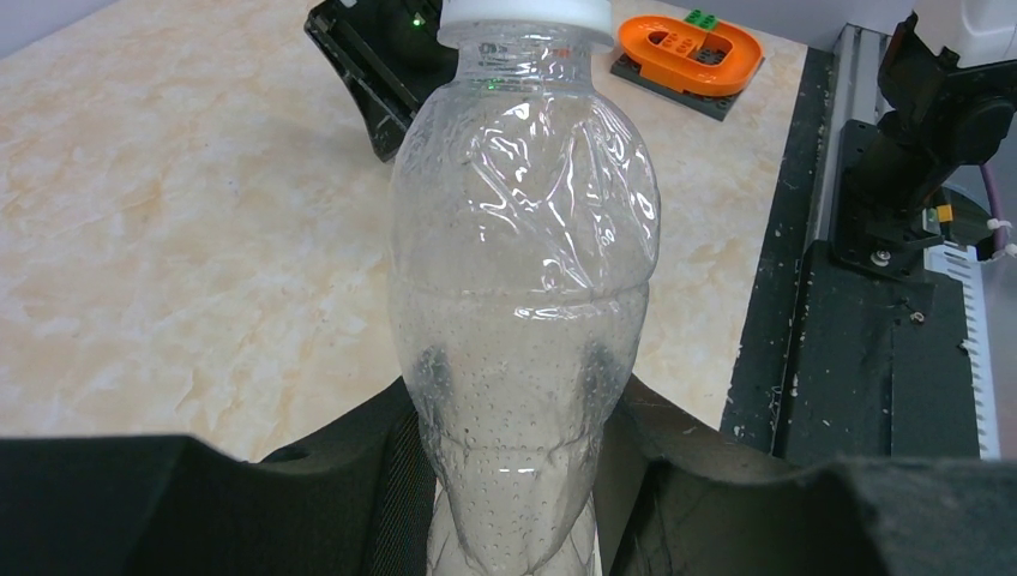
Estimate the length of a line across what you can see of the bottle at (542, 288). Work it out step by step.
True size ~ 4.7 cm
Edge pixels: (389, 288), (648, 288)
Apparent size = 648 - 389 = 259 px
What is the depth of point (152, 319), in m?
0.341
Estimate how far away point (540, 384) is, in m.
0.088
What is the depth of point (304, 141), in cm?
45.1
